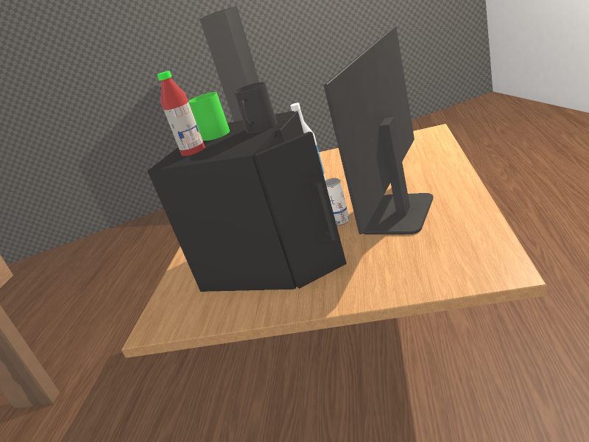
<question>How far into the scene is the mug at (255, 107), counting from the camera?</question>
<answer>In camera coordinates, the mug at (255, 107) has a depth of 114.9 cm.</answer>
<question>Can you tell how far pixel (198, 286) is from the camera?</question>
<answer>The camera sees pixel (198, 286) at a depth of 129.1 cm.</answer>
<question>How far is the monitor at (376, 139) from me, looking through this camera?</question>
<answer>The monitor at (376, 139) has a depth from the camera of 121.3 cm.</answer>
<question>Please tell me the depth of the can at (337, 201) as seen from the camera.</question>
<answer>As far as I can tell, the can at (337, 201) is 137.4 cm from the camera.</answer>
<question>distance from the can at (337, 201) to the monitor at (376, 139)?</question>
<answer>Measured point to point, the can at (337, 201) and the monitor at (376, 139) are 23.6 cm apart.</answer>
<question>From where the camera sits, does pixel (416, 437) lie nearer than pixel (296, 160)? Yes or no?</question>
<answer>no</answer>
